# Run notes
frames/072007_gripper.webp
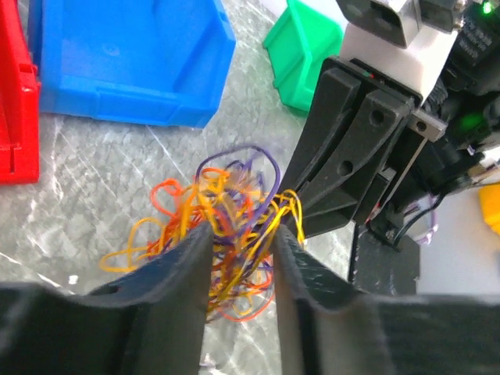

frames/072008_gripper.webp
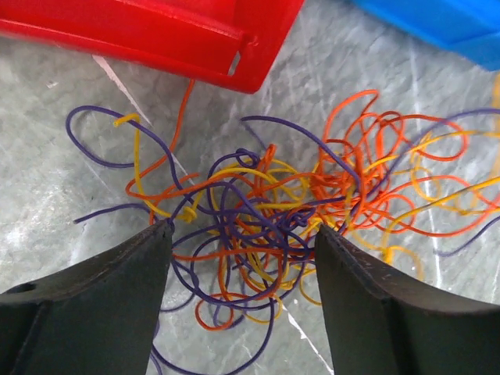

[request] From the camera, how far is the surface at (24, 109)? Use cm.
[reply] 15.4 cm
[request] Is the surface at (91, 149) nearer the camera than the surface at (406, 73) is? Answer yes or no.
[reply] yes
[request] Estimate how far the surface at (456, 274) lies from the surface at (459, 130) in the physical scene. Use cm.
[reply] 11.1 cm
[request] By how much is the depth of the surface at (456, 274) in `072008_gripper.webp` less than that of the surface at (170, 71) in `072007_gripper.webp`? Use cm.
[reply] 13.9 cm
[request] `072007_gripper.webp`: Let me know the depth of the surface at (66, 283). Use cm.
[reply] 24.6 cm
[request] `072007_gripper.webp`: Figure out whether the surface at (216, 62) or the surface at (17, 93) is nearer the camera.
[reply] the surface at (17, 93)
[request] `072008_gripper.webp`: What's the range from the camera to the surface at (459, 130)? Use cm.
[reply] 24.4 cm
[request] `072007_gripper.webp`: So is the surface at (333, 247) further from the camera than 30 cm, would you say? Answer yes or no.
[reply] yes
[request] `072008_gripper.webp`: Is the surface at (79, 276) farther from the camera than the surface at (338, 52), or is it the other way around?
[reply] the surface at (338, 52)
